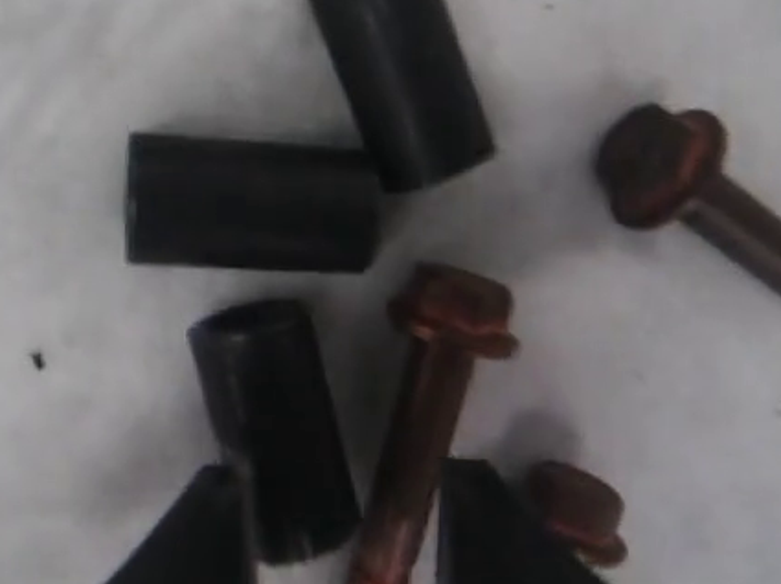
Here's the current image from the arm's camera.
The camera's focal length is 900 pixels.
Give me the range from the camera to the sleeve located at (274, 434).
12.6 cm or so.
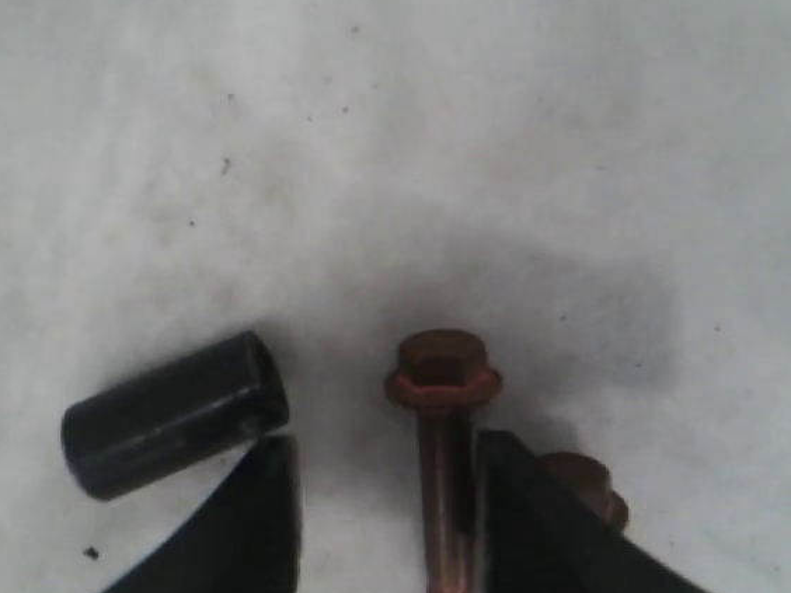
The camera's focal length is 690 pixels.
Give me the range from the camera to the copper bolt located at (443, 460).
11.8 cm or so.
